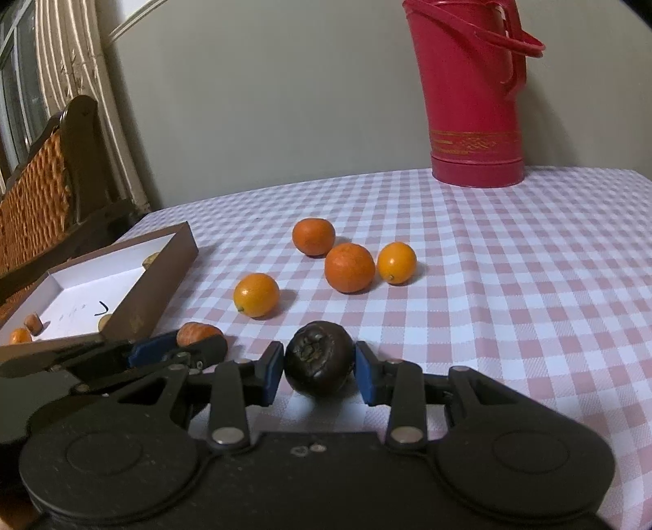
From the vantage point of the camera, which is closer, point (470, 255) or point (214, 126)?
point (470, 255)

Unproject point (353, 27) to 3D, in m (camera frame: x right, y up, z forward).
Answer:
(0.062, 0.439, 0.398)

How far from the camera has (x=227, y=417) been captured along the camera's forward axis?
0.208 ft

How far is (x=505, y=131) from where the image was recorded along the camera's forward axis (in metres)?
0.317

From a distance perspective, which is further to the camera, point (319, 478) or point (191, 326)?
point (191, 326)

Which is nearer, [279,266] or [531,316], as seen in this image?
[531,316]

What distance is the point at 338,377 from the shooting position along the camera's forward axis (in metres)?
0.128

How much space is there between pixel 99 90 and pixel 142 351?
0.789 meters

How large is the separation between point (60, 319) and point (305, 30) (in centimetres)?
62.0

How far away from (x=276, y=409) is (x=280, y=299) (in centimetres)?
10.7

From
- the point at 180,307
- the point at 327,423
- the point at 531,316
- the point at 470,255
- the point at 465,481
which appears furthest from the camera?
the point at 180,307

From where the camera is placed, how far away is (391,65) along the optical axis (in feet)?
1.388

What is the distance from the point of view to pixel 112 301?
31.5cm

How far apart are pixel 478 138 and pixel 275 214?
1.006 ft

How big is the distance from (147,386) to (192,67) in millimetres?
689

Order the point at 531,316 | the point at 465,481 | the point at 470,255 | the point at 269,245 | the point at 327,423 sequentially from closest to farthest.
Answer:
1. the point at 465,481
2. the point at 327,423
3. the point at 531,316
4. the point at 470,255
5. the point at 269,245

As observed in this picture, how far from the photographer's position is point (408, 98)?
44.9cm

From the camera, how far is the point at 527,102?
0.373 meters

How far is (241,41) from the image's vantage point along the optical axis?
0.456 meters

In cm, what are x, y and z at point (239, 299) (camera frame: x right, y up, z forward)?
(-5.8, -1.7, 22.0)

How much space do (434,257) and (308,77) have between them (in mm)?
434

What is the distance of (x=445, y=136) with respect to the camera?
1.204 feet

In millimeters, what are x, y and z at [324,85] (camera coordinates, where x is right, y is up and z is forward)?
(11, 349, 478)
